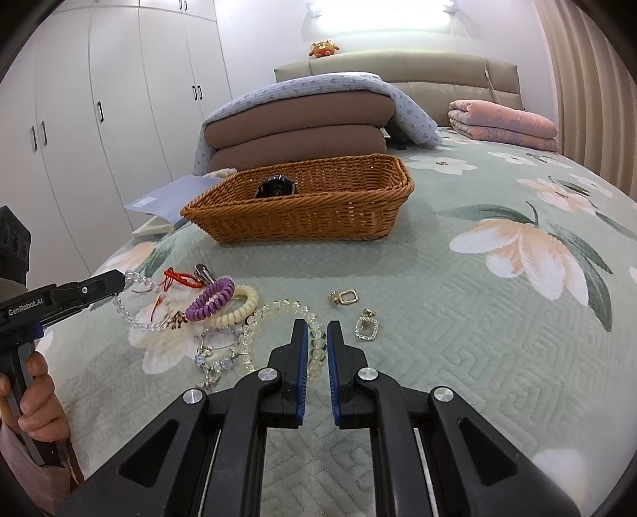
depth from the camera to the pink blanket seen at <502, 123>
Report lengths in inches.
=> It's roughly 31.6 inches from the lens.
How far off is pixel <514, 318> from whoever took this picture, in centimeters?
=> About 13.9 centimeters.
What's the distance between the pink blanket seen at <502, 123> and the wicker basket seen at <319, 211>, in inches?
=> About 49.8 inches apart.
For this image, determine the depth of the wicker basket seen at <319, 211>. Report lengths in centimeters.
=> That's 24.1 centimeters.
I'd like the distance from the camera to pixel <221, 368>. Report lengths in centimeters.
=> 15.7 centimeters.
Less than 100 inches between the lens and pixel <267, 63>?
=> yes
